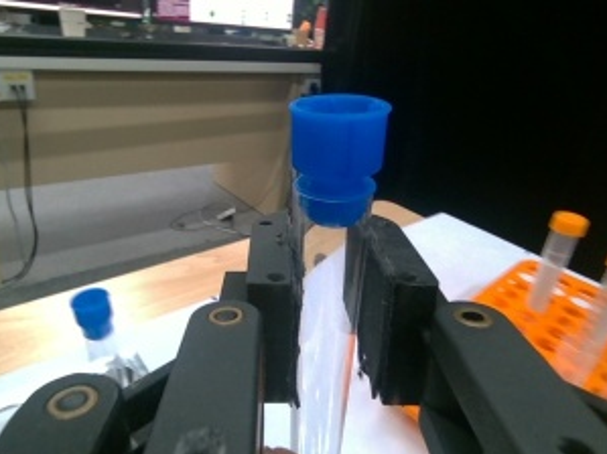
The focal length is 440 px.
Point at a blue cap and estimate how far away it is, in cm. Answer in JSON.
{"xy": [338, 153], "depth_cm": 7.5}
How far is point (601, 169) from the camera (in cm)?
99.1
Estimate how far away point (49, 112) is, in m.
1.31
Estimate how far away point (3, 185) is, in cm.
132.8
